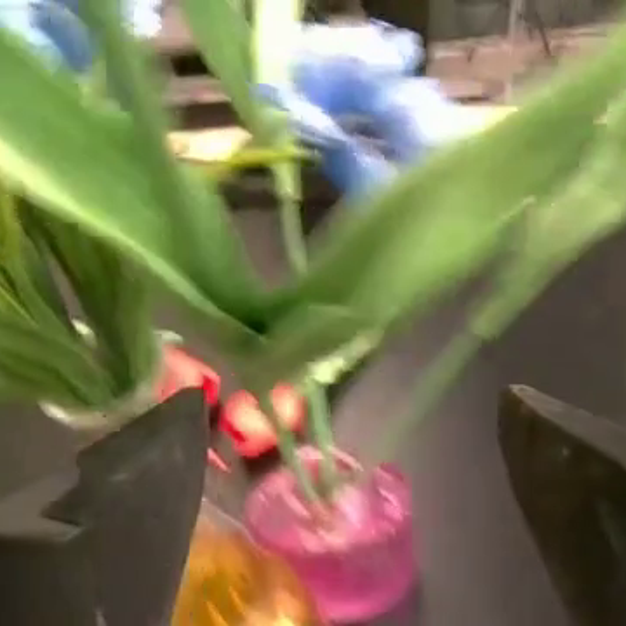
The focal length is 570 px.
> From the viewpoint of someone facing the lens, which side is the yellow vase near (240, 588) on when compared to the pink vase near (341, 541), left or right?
Right.
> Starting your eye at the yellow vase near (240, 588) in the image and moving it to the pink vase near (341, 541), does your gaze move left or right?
Right.
